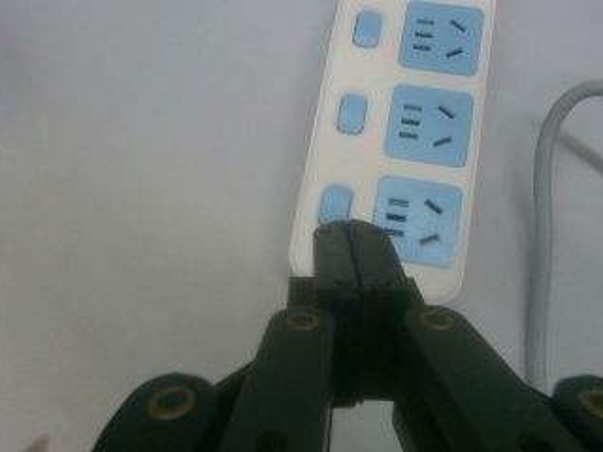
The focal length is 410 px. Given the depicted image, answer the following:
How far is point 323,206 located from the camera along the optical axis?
0.554ft

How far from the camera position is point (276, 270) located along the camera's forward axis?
0.195 metres

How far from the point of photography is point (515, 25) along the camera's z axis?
0.208 metres

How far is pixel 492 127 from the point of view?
0.655 feet

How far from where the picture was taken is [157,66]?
0.221m

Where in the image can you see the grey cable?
[545, 189]

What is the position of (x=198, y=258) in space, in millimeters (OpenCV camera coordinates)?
(-50, 16, 199)

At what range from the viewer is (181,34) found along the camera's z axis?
0.223m

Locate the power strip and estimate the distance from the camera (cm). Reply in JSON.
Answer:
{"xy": [402, 142], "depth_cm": 17.2}

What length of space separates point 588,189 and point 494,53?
82 mm

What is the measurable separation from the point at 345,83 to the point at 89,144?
0.448ft

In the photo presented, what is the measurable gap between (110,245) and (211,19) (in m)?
0.132

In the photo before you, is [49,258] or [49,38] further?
[49,38]

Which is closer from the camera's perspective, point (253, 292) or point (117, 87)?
point (253, 292)

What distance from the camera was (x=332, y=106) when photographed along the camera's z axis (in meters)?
0.179

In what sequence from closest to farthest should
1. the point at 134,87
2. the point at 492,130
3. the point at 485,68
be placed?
the point at 485,68, the point at 492,130, the point at 134,87

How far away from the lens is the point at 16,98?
224 millimetres

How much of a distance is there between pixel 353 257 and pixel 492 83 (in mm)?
157

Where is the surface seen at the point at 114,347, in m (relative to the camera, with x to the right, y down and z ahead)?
(-0.088, 0.057, 0.195)
